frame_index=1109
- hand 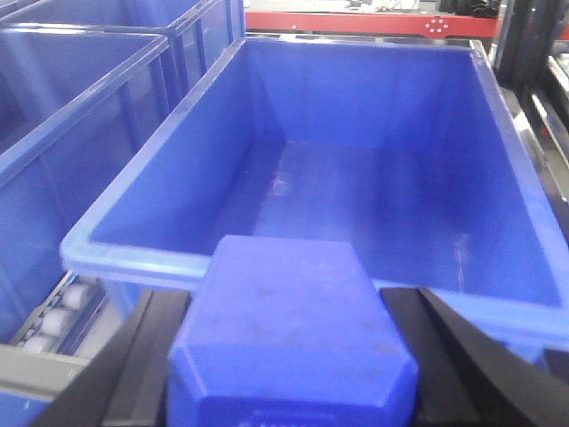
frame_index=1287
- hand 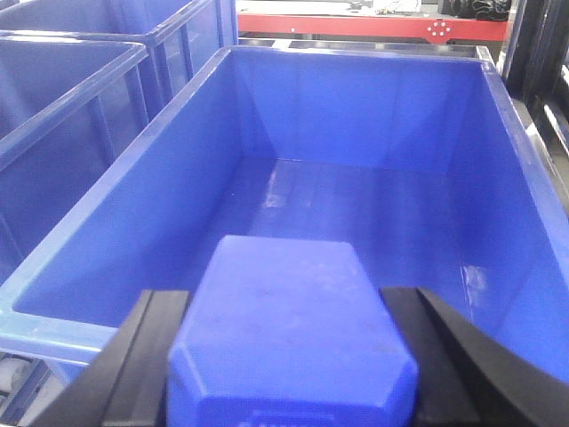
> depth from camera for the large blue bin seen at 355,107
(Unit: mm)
Approx. 618 mm.
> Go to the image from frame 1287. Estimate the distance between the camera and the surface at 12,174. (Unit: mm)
Approx. 424 mm.
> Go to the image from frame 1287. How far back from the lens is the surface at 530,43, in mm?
Approx. 834 mm.
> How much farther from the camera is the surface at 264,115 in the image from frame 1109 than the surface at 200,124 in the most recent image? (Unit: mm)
212 mm.
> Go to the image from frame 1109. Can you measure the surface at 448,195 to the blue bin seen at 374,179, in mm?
Approx. 106 mm.
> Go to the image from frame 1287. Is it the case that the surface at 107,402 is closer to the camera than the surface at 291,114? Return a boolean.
True
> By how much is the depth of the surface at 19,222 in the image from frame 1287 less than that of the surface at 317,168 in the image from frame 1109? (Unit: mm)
235 mm.
